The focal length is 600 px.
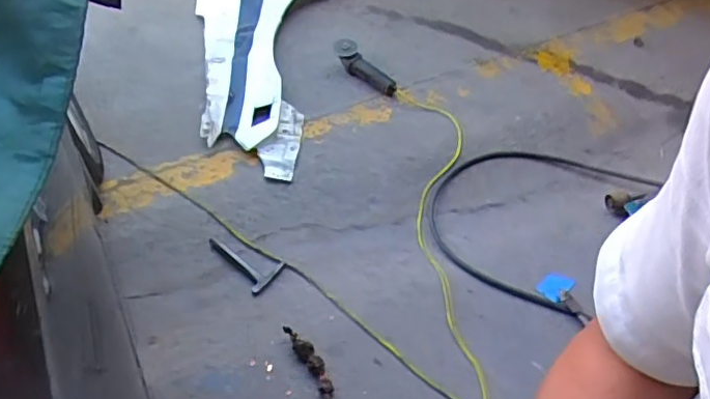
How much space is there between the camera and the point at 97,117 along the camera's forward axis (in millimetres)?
2085

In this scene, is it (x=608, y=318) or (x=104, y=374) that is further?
(x=104, y=374)

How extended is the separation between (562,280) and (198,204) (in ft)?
3.385

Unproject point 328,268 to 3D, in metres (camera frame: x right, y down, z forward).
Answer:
(-0.074, 0.190, 1.644)

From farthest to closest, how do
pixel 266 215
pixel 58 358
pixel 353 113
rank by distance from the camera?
pixel 353 113, pixel 266 215, pixel 58 358

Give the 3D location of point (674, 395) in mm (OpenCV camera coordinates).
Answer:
(198, 122, 371)

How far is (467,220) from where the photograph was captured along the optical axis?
1.716 meters

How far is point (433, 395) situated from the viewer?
1.394 m

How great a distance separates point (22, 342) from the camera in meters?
0.556

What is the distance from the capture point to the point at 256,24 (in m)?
2.052

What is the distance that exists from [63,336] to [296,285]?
22.20 inches

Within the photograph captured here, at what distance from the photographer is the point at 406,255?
1.656 m

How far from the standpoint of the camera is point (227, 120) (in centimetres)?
199.3

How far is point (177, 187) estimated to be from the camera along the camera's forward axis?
70.50 inches

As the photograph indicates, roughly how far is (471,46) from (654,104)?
65.7cm

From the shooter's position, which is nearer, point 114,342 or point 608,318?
point 608,318

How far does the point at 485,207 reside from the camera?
1748 millimetres

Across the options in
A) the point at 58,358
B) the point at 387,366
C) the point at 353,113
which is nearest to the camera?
the point at 58,358

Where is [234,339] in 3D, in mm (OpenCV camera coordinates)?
(-303, 352, 1514)

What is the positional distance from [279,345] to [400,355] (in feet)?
1.003

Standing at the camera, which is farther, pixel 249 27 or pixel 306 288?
pixel 249 27

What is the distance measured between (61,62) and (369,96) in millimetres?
1423

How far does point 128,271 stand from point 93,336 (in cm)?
25.1
